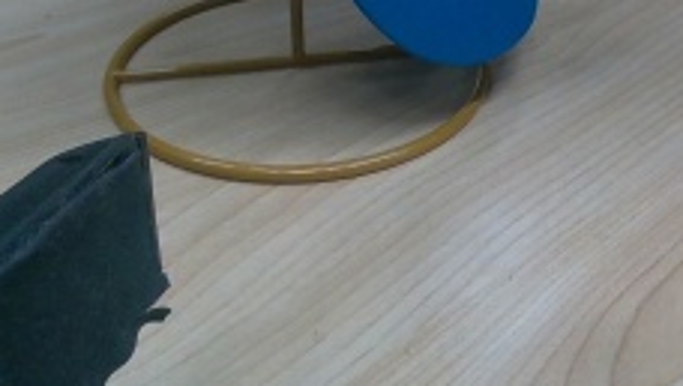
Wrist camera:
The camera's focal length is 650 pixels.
1. distance from the surface at x=4, y=297 to the surface at x=310, y=79? In metres, please. Answer in JSON.
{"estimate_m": 0.217}
2. distance from the surface at x=594, y=190 to the surface at x=627, y=187? In metres, please. Answer in JSON.
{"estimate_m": 0.012}
3. distance from the surface at x=28, y=240 to the surface at x=564, y=28? In metres, please. Answer in JSON.
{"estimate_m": 0.290}
4. Which would the camera see as farther away: the surface at x=310, y=79 or the surface at x=4, y=297? Answer in JSON.
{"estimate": "surface at x=310, y=79"}
5. Pick the farther one: the surface at x=627, y=187 or the surface at x=139, y=288. Answer in JSON.
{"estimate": "surface at x=627, y=187"}
